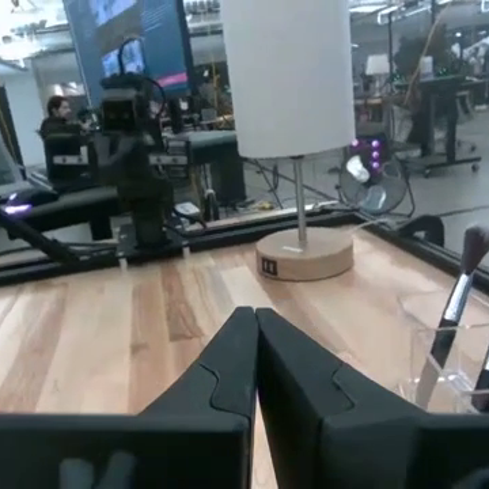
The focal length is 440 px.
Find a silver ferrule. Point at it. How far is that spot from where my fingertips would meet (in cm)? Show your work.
Where the fingertips would meet: at (254, 322), depth ≈ 10.9 cm
Silver ferrule: at (453, 311), depth ≈ 33.4 cm
Forward = object depth − fingertip depth = 33.4 − 10.9 = 22.5 cm
Right of the fingertips ≈ 17.3 cm
Down from the fingertips ≈ 3.0 cm
Distance = √(forward² + right² + down²) = √(22.5² + 17.3² + 3.0²) = 28.5 cm
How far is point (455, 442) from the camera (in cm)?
3.6
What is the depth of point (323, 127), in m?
0.534
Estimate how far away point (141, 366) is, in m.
0.451
